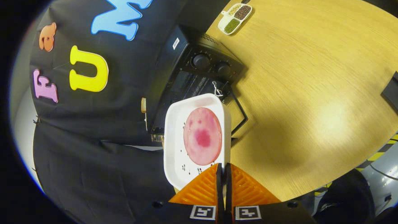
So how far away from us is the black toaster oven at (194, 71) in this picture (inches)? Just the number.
12.5
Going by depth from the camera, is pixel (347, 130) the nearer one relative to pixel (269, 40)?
yes
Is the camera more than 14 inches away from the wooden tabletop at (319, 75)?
no
